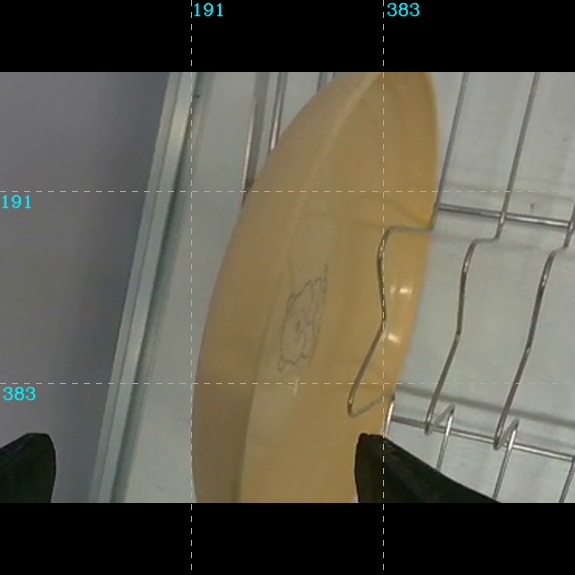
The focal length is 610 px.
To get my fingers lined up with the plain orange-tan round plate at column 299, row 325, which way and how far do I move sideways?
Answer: 3.3 centimeters right
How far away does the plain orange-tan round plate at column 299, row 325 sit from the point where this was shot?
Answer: ~22.1 centimeters
